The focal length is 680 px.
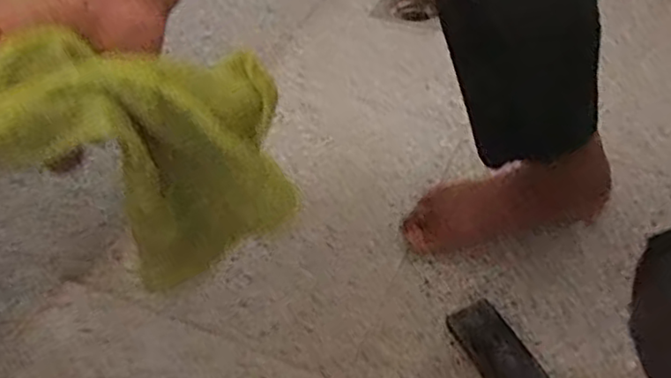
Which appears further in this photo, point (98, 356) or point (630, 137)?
point (630, 137)

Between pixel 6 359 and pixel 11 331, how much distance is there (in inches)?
0.99

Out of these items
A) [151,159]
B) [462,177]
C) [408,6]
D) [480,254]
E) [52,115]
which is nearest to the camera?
[52,115]

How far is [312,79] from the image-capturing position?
94.4 centimetres

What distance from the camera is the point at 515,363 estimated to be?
0.608 m

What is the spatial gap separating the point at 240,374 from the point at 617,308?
0.366m

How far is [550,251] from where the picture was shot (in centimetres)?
70.4

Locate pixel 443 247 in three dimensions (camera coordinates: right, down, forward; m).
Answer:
(0.114, 0.061, 0.704)

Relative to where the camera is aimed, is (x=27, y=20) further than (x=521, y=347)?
No

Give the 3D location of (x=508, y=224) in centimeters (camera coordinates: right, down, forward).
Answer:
(18.5, 3.8, 71.3)

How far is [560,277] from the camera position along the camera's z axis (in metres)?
0.682

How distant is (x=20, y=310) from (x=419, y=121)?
0.497 metres

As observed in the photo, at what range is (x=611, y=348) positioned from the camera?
0.624 m

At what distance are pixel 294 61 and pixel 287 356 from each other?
0.473 meters

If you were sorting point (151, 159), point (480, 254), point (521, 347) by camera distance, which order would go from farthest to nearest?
point (480, 254) > point (521, 347) > point (151, 159)

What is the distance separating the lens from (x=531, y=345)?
62.5 cm

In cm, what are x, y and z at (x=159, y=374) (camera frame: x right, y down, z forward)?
(-15.5, 16.4, 61.1)

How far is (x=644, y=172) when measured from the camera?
77.0cm

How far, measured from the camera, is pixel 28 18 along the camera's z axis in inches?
13.29

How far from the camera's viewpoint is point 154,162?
382 millimetres

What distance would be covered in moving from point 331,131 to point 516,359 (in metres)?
0.379

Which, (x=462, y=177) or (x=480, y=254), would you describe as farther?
(x=462, y=177)

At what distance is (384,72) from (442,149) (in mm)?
176
